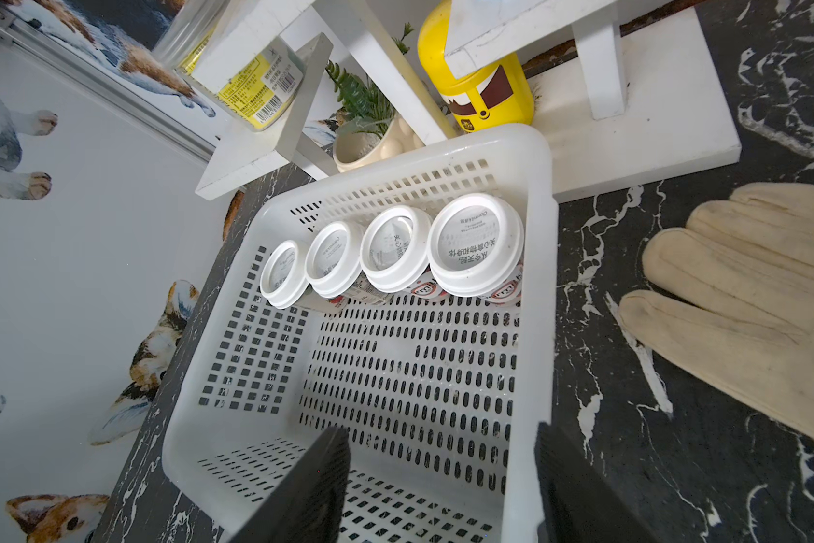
Question: If a tool must reach the cream glove from the side facing the yogurt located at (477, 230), is that left or right, from the camera's view?
a) right
b) left
Answer: b) left

Question: Would `dist(the yellow bottle located at (490, 99)) < dist(the cream glove)` evaluate to true, with dist measured from the camera?
a) no
b) yes
Answer: a) no

Question: If the yellow bottle located at (490, 99) and the cream glove were lined up directly in front of the lens without changing how far each is from it, which would be at least partly hidden, the yellow bottle located at (490, 99) or the cream glove?
a) the cream glove
b) the yellow bottle
Answer: b) the yellow bottle

Question: To crop this photo so the yogurt stays in but the cream glove is cut off, which side should I trim from, right or left?
a) left
b) right
Answer: b) right

Question: If this photo were turned upside down, which would then appear higher in it: the yellow bottle located at (490, 99) or the yogurt?
a) the yellow bottle
b) the yogurt
Answer: b) the yogurt

Question: If y counts upward from the bottom of the image, does max(y of the cream glove, y of the yellow bottle located at (490, 99)) equal the y of the cream glove?
a) no
b) yes
Answer: a) no

